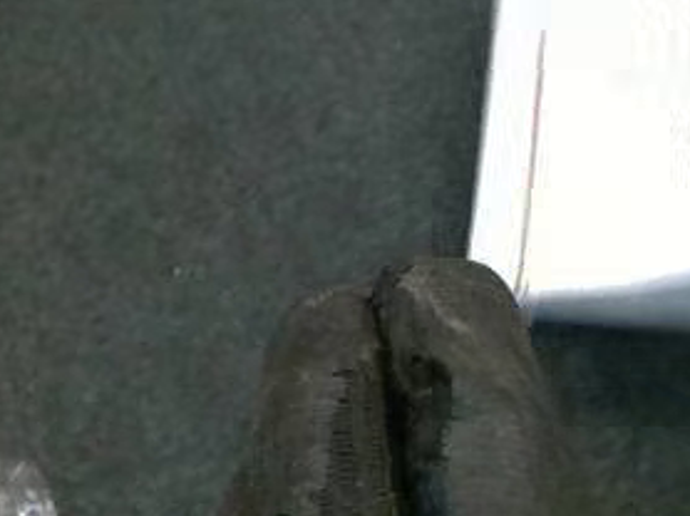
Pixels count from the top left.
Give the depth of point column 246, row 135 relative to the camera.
Approximately 51.3cm
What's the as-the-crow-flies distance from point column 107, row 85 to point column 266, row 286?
Approximately 15.0cm
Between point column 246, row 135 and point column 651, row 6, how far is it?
Approximately 20.8cm
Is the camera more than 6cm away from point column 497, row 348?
Yes
